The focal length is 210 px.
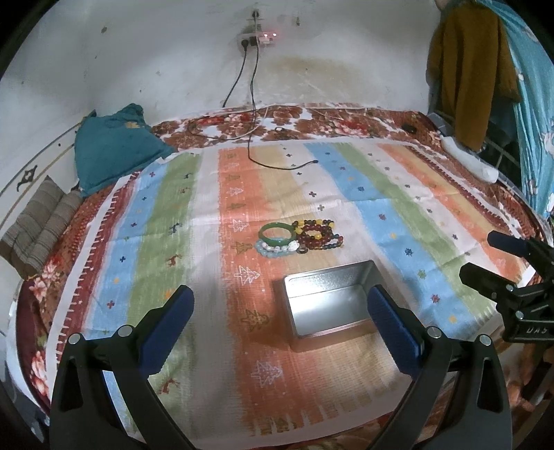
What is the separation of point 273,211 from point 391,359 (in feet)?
1.232

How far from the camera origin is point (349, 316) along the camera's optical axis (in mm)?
295

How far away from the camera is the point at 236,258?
1.226 ft

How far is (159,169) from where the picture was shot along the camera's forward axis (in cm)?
61.0

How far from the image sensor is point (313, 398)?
201 mm

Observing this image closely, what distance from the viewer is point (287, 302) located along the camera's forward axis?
0.254m

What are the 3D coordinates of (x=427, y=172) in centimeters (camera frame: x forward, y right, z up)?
(66.8, 57.6, 21.8)

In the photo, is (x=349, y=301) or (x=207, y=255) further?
(x=207, y=255)

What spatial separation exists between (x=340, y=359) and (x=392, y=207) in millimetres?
397

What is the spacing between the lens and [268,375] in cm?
22.7

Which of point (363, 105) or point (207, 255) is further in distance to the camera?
point (363, 105)

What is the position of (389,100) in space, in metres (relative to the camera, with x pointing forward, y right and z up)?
(1.008, 0.664, 0.785)

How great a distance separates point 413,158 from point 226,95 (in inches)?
36.60

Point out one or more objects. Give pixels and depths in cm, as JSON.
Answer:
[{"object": "striped cloth", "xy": [380, 215], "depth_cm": 46.8}, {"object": "floral sheet", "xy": [311, 118], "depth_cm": 91.8}, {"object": "teal pillow", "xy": [114, 145], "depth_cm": 60.5}]

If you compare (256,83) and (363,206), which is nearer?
(363,206)

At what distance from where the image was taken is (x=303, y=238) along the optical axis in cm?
41.9

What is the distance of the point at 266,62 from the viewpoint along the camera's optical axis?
804mm

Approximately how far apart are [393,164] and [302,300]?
0.632 m
